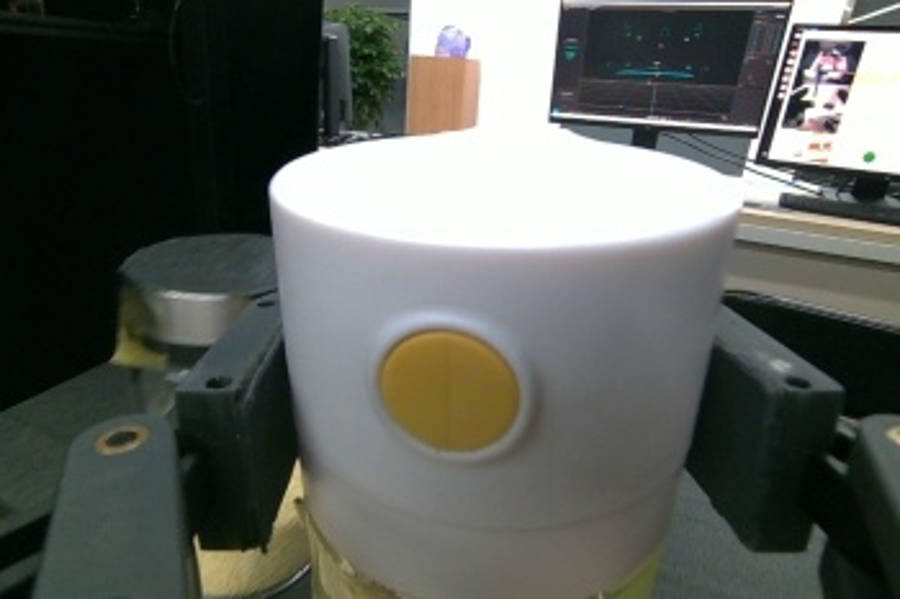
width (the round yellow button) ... 1.2cm
